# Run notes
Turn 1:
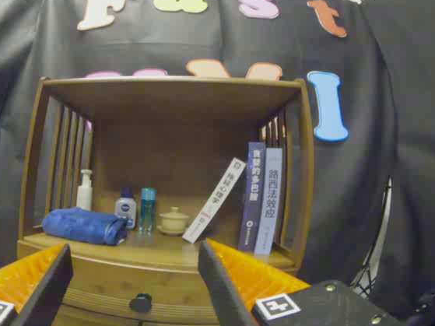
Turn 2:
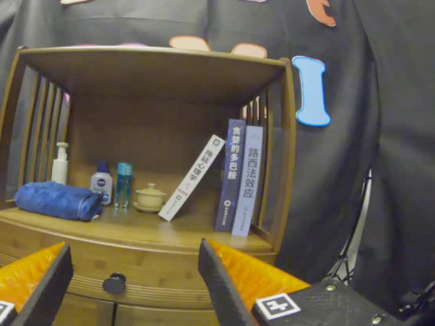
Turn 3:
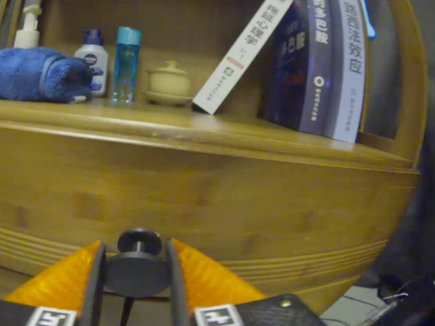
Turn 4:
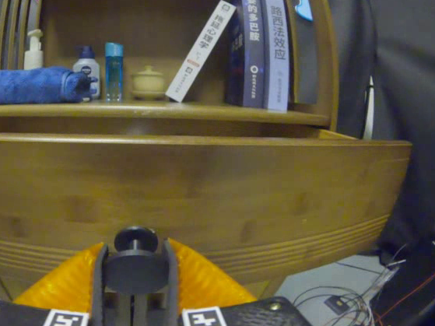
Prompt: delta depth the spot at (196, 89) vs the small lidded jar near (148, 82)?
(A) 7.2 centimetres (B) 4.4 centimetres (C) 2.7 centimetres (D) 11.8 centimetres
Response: (D)

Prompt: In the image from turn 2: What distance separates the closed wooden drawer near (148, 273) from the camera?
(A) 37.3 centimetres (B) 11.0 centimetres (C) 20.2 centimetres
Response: (A)

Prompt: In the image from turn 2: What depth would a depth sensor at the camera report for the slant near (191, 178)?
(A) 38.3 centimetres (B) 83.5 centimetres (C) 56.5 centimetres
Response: (C)

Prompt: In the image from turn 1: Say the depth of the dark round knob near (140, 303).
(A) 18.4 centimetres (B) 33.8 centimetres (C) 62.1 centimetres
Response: (B)

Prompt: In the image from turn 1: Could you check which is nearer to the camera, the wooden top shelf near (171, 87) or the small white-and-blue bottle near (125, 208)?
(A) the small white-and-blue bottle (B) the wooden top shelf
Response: (B)

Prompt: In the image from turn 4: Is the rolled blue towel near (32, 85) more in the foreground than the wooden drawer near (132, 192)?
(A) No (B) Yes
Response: (A)

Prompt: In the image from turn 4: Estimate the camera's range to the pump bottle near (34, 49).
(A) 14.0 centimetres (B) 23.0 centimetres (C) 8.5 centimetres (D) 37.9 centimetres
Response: (D)

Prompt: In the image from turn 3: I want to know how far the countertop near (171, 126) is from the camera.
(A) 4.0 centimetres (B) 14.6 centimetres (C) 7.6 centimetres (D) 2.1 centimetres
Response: (B)

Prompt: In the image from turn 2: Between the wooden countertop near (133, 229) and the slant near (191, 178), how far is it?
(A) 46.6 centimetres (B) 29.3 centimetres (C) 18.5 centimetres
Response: (C)

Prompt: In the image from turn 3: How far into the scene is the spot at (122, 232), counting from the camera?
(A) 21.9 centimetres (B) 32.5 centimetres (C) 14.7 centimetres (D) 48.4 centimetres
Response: (C)

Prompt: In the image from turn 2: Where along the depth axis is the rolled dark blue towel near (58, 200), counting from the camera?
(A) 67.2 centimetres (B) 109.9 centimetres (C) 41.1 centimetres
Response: (C)

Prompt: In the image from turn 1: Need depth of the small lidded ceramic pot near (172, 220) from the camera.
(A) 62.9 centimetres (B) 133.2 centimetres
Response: (A)

